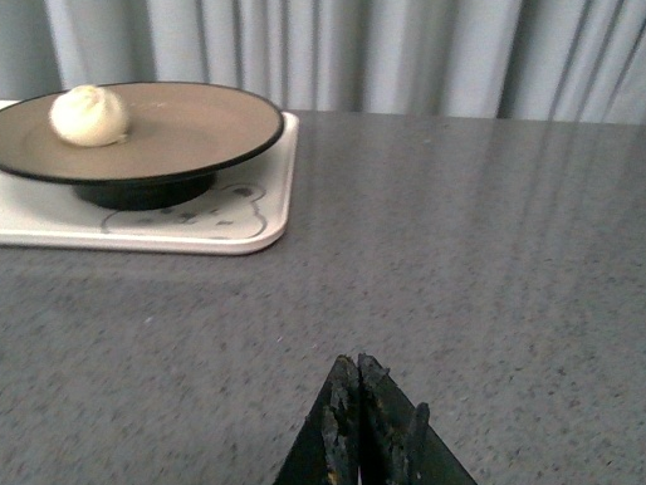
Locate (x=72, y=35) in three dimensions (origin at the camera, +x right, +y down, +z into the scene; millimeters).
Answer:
(-272, -224, 534)

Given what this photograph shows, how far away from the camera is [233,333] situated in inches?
10.10

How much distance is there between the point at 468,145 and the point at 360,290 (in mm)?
296

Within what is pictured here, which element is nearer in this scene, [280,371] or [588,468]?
[588,468]

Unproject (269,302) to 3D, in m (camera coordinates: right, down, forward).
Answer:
(-0.030, 0.034, 0.281)

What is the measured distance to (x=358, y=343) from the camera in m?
0.255

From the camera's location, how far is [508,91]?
2.008 ft

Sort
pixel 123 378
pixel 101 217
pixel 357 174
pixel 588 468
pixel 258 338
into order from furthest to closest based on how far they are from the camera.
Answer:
pixel 357 174, pixel 101 217, pixel 258 338, pixel 123 378, pixel 588 468

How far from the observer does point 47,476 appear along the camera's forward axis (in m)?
0.182

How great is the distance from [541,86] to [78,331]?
55.3cm

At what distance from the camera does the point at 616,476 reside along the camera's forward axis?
0.640 ft

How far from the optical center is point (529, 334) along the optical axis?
0.267 m

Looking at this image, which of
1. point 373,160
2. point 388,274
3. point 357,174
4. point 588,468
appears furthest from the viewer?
point 373,160

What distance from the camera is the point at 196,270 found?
305 mm

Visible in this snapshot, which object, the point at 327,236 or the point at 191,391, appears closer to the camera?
the point at 191,391

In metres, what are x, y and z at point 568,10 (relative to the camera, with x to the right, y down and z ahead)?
(0.256, -0.242, 0.535)

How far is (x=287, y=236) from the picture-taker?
1.132 feet

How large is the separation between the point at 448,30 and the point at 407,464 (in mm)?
597

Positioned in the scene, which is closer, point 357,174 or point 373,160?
point 357,174

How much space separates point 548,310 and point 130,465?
0.755 feet

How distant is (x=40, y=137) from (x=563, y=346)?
1.262 feet

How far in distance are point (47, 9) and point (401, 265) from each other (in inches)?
20.18

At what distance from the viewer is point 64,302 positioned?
0.895 ft
